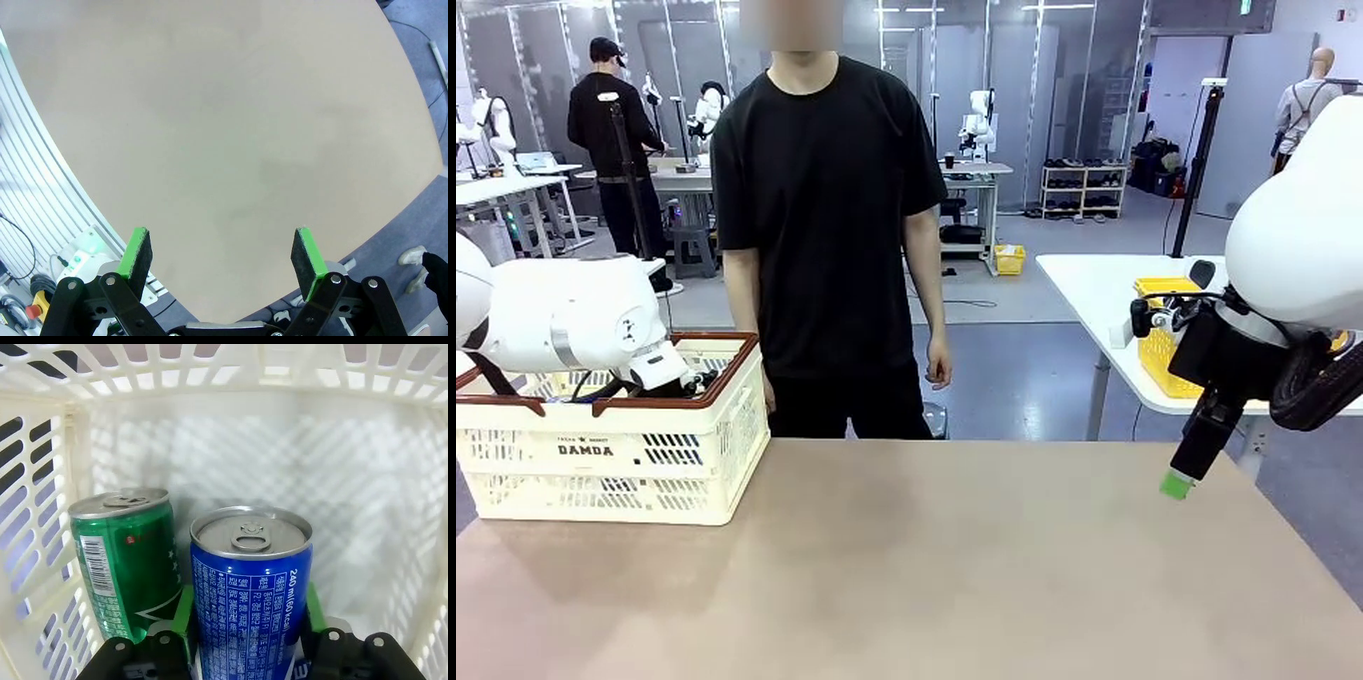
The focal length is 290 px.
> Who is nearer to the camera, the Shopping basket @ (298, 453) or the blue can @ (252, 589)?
The blue can.
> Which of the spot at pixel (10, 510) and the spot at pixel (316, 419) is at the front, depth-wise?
The spot at pixel (10, 510).
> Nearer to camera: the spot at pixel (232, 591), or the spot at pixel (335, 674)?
The spot at pixel (335, 674).
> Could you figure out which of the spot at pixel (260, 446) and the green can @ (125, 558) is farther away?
The spot at pixel (260, 446).
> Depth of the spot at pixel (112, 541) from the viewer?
12 cm.
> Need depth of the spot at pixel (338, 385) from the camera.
12 cm.
